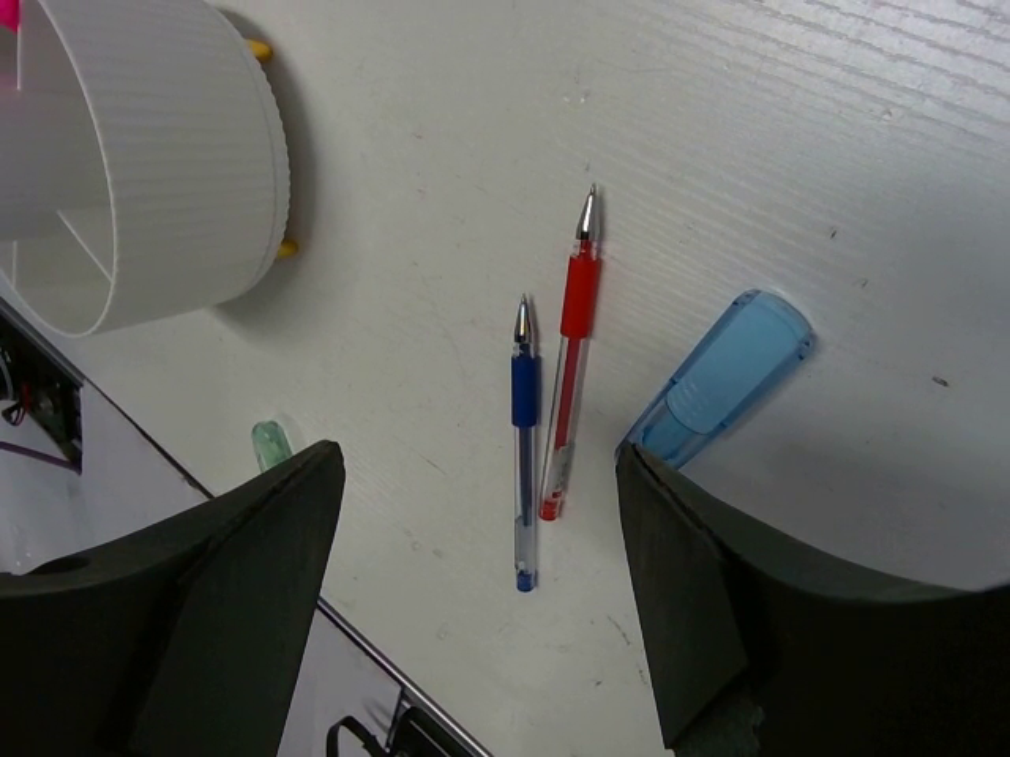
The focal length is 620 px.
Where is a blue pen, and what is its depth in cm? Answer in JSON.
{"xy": [524, 350], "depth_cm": 24.6}
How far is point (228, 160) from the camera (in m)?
0.247
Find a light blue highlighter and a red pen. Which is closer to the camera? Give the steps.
Light blue highlighter: at (755, 346), depth ≈ 18.9 cm
Red pen: at (584, 264), depth ≈ 21.8 cm
Compare the depths: 18.9 < 21.8
Closer to the camera: light blue highlighter
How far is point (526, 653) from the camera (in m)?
0.309
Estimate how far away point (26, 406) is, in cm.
60.1
